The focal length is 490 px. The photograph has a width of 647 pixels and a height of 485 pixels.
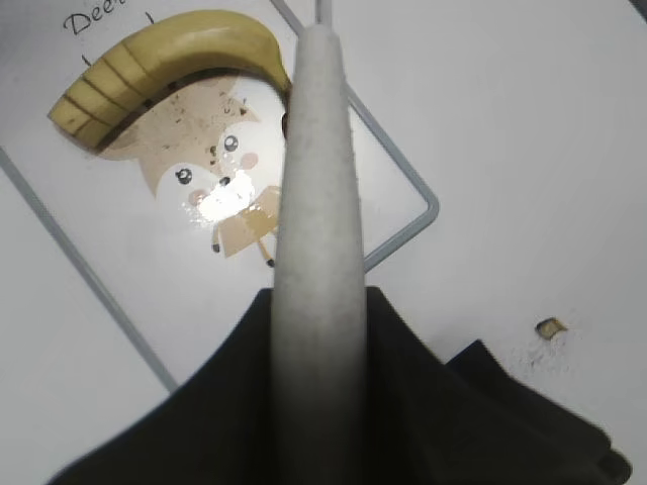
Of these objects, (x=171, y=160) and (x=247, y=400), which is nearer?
(x=247, y=400)

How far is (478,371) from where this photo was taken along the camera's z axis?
0.34 m

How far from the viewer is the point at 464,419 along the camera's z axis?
68mm

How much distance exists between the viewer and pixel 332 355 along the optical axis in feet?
0.28

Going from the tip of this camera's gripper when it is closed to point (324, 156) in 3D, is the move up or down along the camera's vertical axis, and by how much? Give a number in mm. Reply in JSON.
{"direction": "up", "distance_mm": 39}

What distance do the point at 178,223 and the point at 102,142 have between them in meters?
0.08

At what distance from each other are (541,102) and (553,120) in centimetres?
1.5

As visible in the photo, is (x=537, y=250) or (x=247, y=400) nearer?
(x=247, y=400)

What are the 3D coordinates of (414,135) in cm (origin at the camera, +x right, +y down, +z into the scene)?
(6.3, -6.2, 34.8)

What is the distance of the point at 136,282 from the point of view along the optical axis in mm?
336

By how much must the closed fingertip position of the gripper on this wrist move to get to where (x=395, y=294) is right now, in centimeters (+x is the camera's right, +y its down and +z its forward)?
(5.0, 2.4, 22.2)

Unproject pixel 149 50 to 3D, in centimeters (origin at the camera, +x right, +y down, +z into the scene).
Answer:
(-11.2, -11.0, 31.6)

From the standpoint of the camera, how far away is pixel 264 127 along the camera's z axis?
0.34 metres

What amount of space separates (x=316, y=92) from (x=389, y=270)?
248 mm

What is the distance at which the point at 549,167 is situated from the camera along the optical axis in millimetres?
349

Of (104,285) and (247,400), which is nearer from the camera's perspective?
(247,400)

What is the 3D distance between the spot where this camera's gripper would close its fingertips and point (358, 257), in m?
0.03

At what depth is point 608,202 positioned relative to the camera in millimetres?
348

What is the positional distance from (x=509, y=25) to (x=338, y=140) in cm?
30.7

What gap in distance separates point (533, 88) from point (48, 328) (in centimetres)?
37.3

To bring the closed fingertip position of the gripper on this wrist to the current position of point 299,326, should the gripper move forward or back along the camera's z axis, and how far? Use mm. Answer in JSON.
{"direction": "back", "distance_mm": 35}

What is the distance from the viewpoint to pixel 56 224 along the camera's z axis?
1.111ft

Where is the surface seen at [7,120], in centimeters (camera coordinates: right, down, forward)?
(-21.8, -7.1, 34.2)

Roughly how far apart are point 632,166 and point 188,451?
37.6cm

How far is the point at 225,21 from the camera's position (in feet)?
1.04
